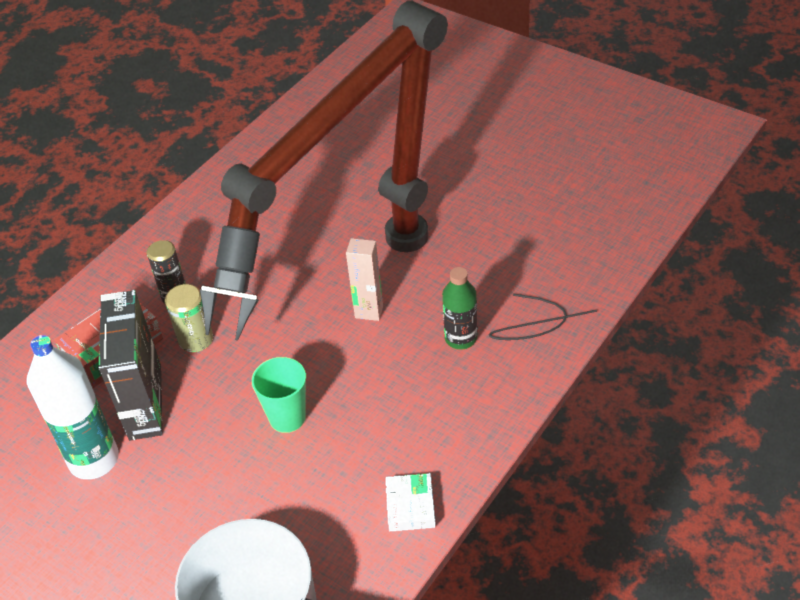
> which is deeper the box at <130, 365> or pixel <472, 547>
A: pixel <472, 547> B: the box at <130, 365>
A
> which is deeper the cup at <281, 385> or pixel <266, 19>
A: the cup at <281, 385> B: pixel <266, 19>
B
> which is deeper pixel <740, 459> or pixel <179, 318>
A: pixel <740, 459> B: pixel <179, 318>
A
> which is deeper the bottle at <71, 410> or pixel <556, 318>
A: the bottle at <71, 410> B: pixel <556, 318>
B
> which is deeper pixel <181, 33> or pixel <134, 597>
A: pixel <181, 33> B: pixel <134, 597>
A
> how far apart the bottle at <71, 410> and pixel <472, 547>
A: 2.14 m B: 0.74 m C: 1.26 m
C
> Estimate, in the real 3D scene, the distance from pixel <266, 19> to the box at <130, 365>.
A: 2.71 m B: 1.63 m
A
